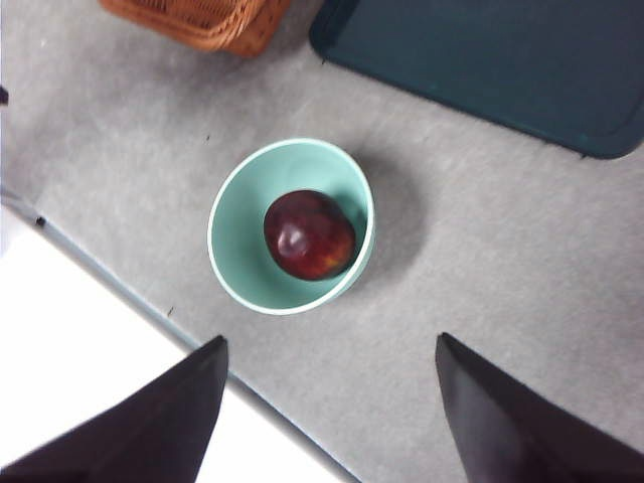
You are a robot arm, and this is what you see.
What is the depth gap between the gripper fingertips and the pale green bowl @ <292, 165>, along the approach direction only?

Looks like 22.5 centimetres.

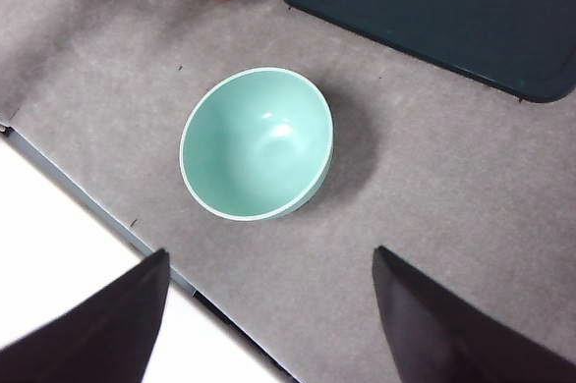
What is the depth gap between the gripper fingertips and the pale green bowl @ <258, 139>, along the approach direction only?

Looks like 25.4 centimetres.

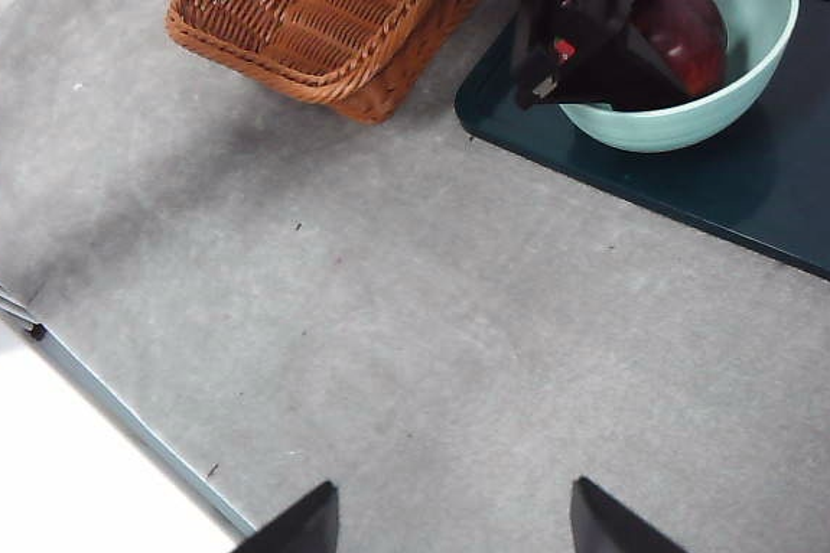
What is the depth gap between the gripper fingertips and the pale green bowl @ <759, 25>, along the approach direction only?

Looks like 24.6 centimetres.

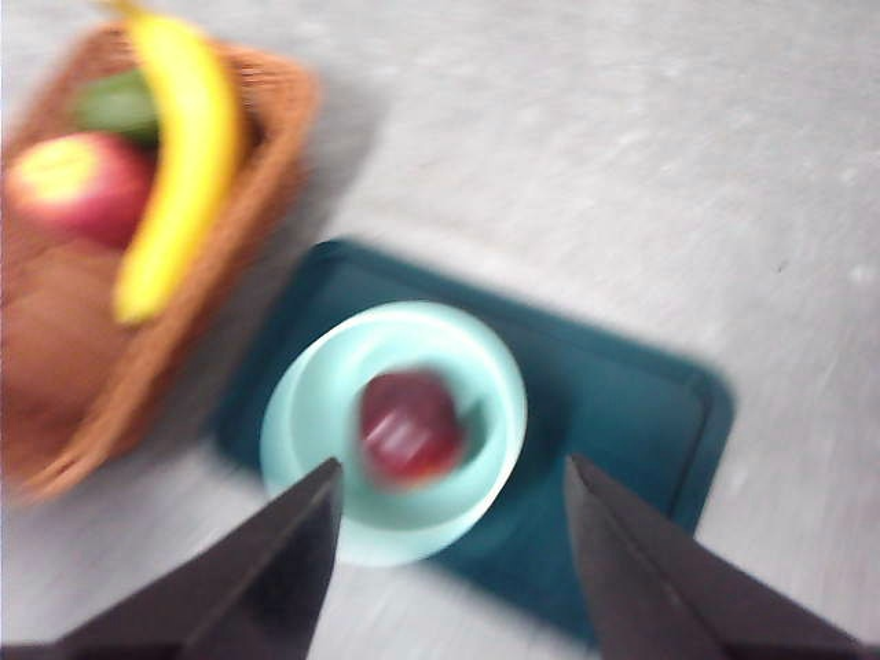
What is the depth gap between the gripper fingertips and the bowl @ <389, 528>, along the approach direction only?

Looks like 13.0 centimetres.

